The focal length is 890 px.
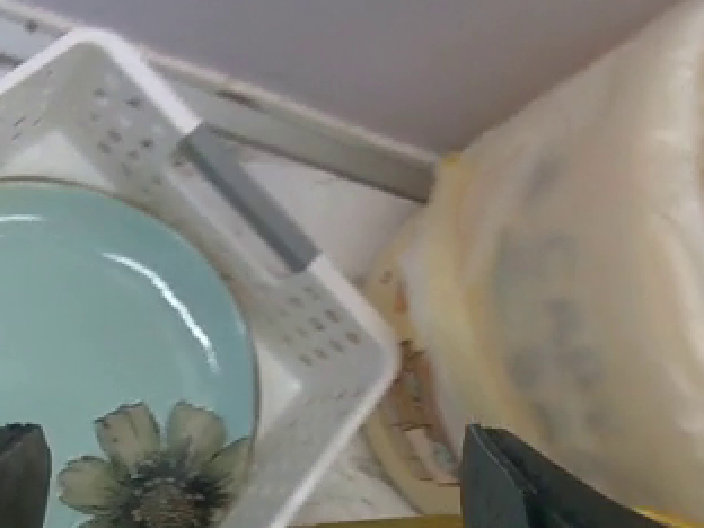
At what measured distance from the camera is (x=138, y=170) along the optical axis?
1.396ft

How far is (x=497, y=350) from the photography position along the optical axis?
35.4cm

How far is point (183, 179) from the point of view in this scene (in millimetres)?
430

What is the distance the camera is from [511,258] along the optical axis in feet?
1.14

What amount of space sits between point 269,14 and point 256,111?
0.08m

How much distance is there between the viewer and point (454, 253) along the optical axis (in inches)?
15.05

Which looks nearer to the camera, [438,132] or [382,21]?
[382,21]

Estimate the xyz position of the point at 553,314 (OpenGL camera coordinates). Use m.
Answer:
(0.072, -0.019, -0.324)

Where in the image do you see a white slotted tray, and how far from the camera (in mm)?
(308, 314), 431 mm

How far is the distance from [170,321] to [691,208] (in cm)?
24.9

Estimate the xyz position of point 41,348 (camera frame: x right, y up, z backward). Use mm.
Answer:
(-145, -39, -402)

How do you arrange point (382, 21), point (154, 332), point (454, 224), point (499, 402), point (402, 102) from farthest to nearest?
1. point (402, 102)
2. point (382, 21)
3. point (154, 332)
4. point (454, 224)
5. point (499, 402)

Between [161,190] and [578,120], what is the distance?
0.650ft

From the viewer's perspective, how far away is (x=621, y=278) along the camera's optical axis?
0.950 feet

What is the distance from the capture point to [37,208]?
1.351 feet

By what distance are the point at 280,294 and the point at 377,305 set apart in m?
0.06

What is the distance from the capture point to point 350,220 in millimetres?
525

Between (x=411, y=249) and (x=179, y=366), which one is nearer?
(x=411, y=249)
